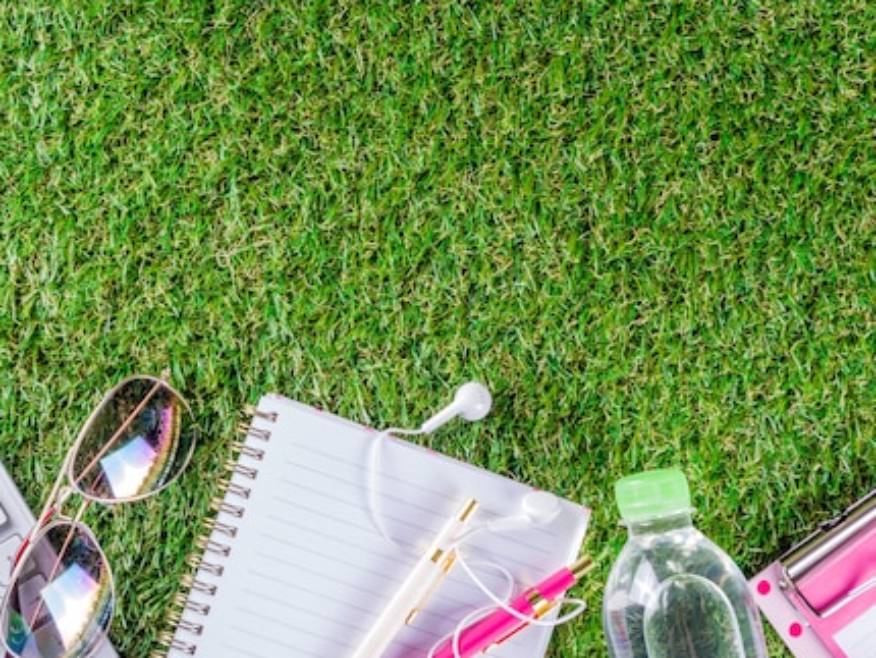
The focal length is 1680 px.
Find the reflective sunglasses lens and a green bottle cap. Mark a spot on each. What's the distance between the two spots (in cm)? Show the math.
Reflective sunglasses lens: pixel (133, 443), depth ≈ 69.4 cm
Green bottle cap: pixel (652, 494), depth ≈ 66.5 cm
Offset in the image plane ≈ 21.0 cm
Depth offset = 69.4 − 66.5 = 2.9 cm
Distance = √(offset in the image plane² + depth offset²) = √(21.0² + 2.9²) = 21.2 cm
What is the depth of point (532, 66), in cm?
72.9
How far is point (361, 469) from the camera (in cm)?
69.2
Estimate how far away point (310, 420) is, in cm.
69.4
